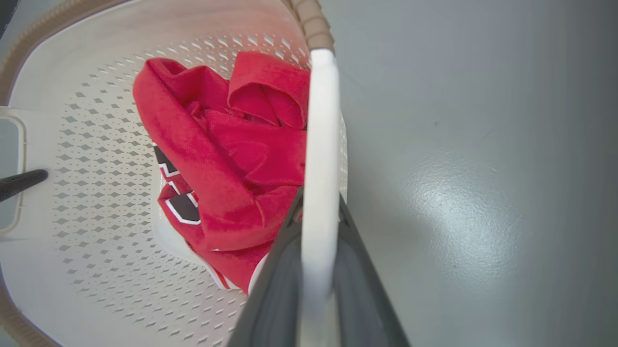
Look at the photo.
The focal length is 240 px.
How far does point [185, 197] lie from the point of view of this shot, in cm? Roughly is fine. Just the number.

18

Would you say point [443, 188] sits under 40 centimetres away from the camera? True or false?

true

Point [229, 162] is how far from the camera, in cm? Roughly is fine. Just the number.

16

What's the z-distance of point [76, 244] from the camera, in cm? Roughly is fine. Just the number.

21

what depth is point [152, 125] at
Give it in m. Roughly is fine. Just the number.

0.15

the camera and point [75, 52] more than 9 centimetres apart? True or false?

true

